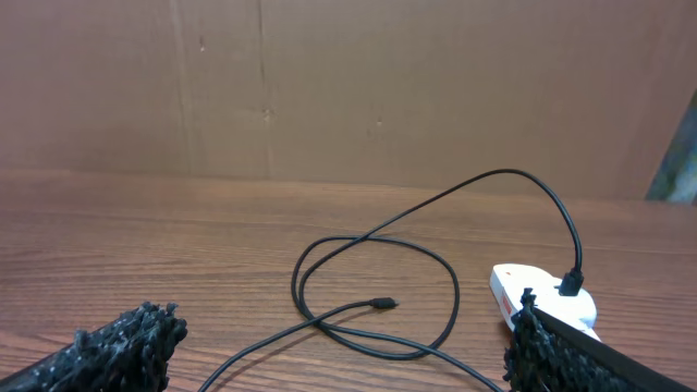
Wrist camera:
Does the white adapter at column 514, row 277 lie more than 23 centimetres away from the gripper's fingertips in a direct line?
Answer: Yes
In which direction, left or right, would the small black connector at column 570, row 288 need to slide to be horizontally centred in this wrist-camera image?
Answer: left
